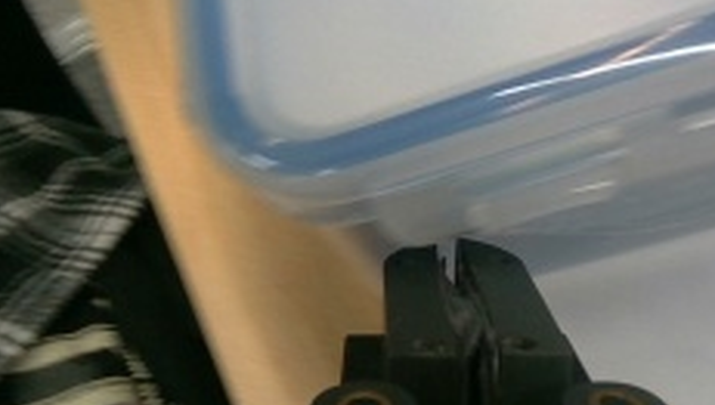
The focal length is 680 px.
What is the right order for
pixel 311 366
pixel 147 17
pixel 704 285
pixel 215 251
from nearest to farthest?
pixel 704 285 → pixel 311 366 → pixel 215 251 → pixel 147 17

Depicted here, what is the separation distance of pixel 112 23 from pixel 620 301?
180mm

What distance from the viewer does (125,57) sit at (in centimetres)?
21.8

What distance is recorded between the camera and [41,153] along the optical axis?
245mm

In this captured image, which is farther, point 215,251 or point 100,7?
point 100,7

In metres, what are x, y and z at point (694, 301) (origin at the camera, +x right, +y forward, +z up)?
(0.066, 0.126, -0.019)

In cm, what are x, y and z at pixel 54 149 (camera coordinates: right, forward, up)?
(-10.8, 24.7, 1.8)

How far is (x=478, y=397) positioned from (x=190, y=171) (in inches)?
5.00

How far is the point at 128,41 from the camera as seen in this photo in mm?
220

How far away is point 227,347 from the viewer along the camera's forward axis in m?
0.16

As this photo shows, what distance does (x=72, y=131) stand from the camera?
253mm

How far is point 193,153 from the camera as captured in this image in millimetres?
190

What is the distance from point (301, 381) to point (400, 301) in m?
0.07

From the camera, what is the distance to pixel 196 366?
0.18m

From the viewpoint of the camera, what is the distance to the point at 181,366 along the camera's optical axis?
0.19 m

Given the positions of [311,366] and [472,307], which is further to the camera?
[311,366]
